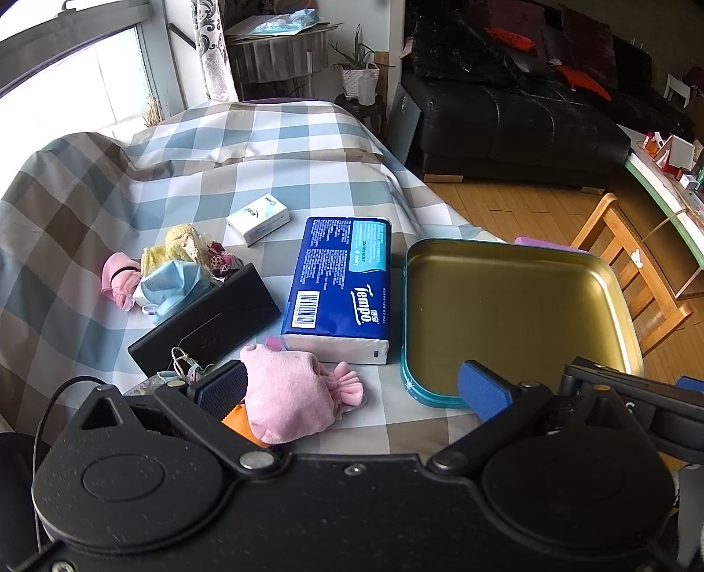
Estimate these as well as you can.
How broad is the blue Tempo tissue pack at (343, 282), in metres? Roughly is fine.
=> 0.10 m
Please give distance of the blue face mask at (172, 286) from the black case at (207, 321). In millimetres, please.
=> 54 mm
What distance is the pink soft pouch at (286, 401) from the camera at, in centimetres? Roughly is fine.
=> 25 cm
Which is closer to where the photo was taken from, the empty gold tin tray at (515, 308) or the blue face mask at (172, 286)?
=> The blue face mask
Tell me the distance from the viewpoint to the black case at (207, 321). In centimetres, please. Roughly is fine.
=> 31 cm
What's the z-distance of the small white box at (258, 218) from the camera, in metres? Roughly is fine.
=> 0.43 m
